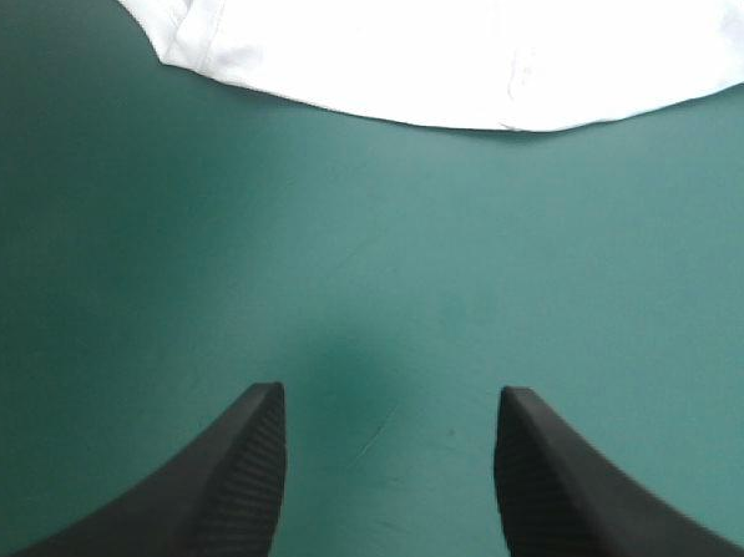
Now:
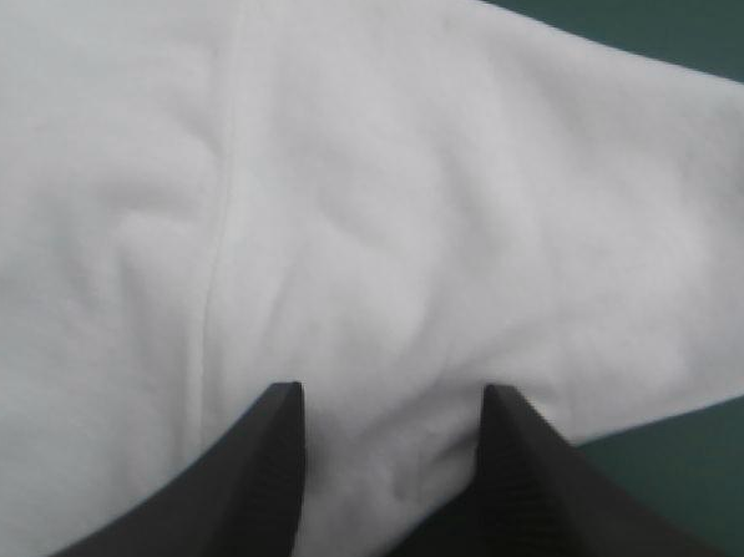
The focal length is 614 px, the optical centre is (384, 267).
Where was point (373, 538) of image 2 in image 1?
[575, 121]
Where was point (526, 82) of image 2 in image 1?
out of view
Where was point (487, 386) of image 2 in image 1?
on the gripper
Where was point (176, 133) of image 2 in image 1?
out of view
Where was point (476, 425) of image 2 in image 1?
on the gripper
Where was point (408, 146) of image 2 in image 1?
out of view
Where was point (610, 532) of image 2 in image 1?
on the gripper
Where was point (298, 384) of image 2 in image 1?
on the gripper
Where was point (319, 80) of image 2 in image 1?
out of view
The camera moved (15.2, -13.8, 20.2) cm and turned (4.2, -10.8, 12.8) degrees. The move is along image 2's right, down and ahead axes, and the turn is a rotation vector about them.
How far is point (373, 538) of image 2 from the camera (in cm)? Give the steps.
Match in image 1: (575, 121)
Lens distortion: small
Without the rotation = (575, 121) rotated by (-4.2, 10.8, -12.8) degrees = (670, 104)
Shift in y = 104 - 538 = -434 px
Pixels from centre = 104 - 267 = -163 px
Depth = (focal length × move down - pixels from centre × move ahead) / shift = (614 × (-13.8) - (-163) × 20.2) / (-434) = (-8473.2 - (-3292.6)) / (-434) = -5180.6 / (-434) = 11.9 cm
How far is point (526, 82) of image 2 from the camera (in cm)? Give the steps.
Match in image 1: out of view, so can't triangulate
Estimated depth ≈ 13.9 cm
